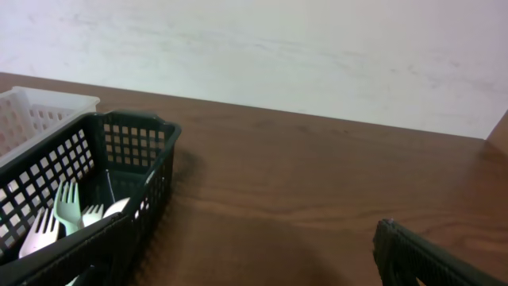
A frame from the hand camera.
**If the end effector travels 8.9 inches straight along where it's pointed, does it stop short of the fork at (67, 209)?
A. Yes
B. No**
B. No

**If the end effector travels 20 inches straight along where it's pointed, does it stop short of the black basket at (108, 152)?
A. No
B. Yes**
A. No

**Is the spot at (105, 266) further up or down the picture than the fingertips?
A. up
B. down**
B. down

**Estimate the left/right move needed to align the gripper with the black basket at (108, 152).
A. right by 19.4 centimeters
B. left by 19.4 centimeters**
B. left by 19.4 centimeters

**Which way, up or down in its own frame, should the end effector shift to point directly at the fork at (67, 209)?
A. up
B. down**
B. down

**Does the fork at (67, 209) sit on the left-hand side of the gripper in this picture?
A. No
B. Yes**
B. Yes

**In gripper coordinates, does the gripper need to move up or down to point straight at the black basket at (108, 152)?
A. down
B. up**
A. down

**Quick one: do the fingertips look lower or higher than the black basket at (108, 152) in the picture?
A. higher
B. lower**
B. lower

